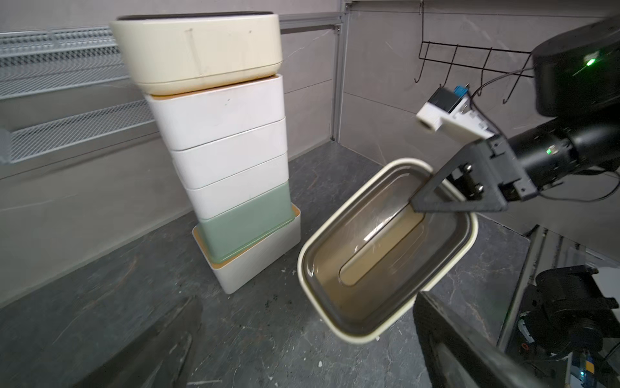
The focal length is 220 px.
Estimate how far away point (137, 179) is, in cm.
55.8
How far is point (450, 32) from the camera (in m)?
0.56
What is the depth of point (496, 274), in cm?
48.7
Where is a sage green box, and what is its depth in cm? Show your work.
Position in the image: (244, 224)
Endpoints: (205, 243), (291, 205)
Size in the image = √((291 − 205)² + (243 − 205)²) = 94 px
Real size ≈ 17.2 cm
Depth = focal length × real size ÷ size in the image = 220 × 17.2 ÷ 94 = 40.3 cm
